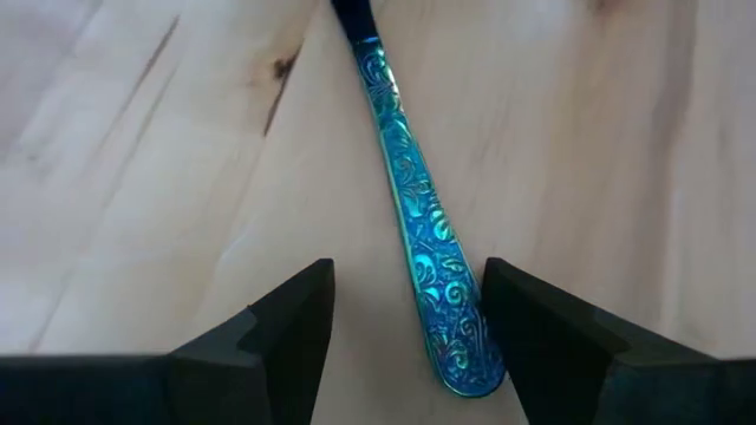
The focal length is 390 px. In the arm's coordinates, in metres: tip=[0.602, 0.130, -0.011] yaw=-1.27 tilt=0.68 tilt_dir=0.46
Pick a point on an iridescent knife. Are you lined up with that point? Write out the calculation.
Iridescent knife: pixel (463, 353)
Going straight down, the gripper lands at: (413, 275)
Error right in the image ≈ 0.012 m
Error up in the image ≈ -0.019 m
Image right, in the arm's axes = (cos(yaw), sin(yaw)) = (cos(-1.27), sin(-1.27)) = (0.296, -0.955)
Image up, in the arm's axes = (-sin(yaw), cos(yaw)) = (0.955, 0.296)
Move = error right · image right + error up · image up = 0.012 · (0.296, -0.955) + (-0.019) · (0.955, 0.296) = (-0.015, -0.017) m
New position = tip + move = (0.602, 0.130) + (-0.015, -0.017) = (0.587, 0.113) m
Length of the move = √((-0.015)² + (-0.017)²) = 0.023 m
Lined up (within 0.02 m)? 0.023 ≥ 0.02, so no
